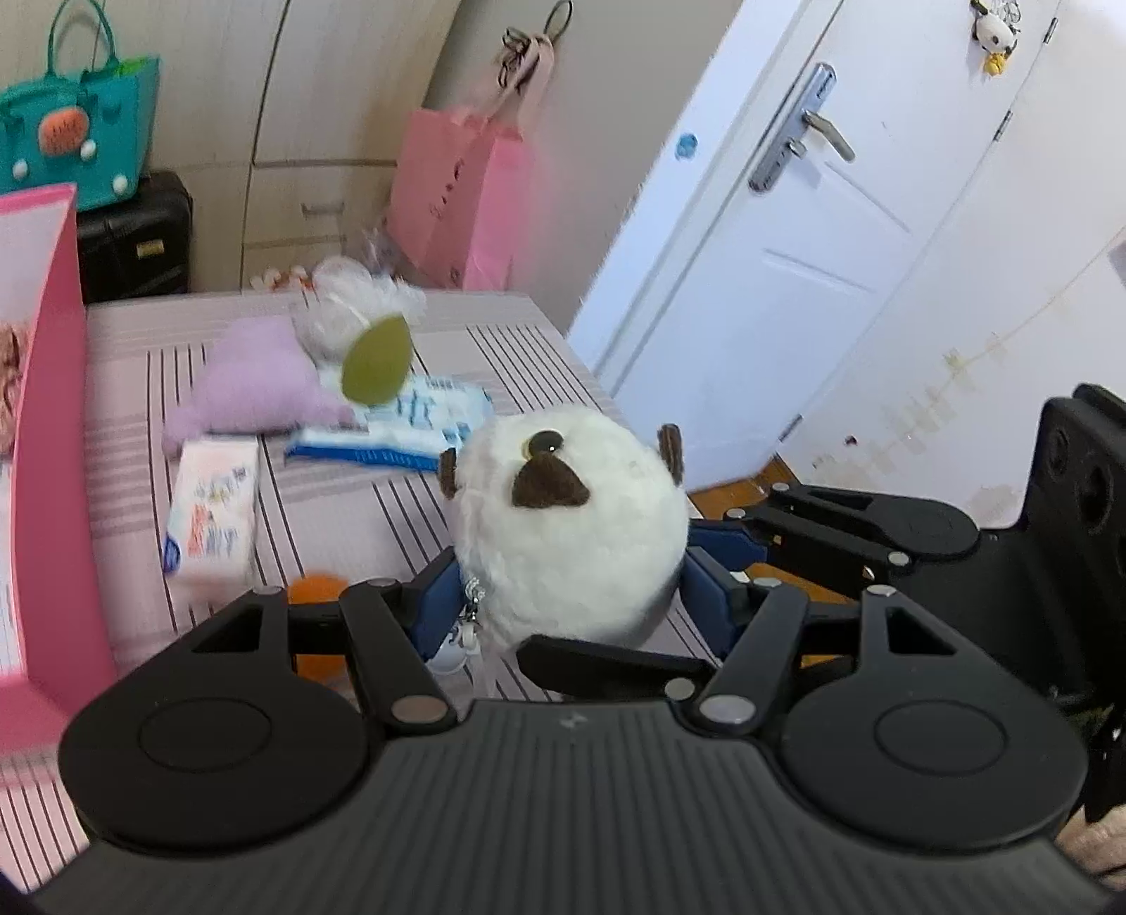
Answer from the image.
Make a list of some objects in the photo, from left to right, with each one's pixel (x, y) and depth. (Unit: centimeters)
white tissue pack: [209, 540], 19.1 cm
purple star plush: [257, 377], 24.9 cm
white plastic bag: [347, 299], 29.7 cm
green plastic leaf: [376, 367], 28.9 cm
blue white wipes packet: [430, 416], 31.0 cm
pink tote bag: [457, 212], 74.3 cm

